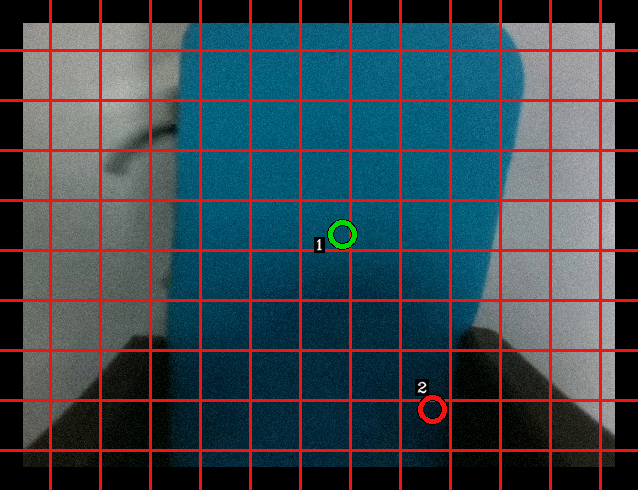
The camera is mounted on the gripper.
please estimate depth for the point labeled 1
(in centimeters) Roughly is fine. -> 11 centimeters
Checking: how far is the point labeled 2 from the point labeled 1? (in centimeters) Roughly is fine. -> 3 centimeters
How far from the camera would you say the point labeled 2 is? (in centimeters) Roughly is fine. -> 11 centimeters
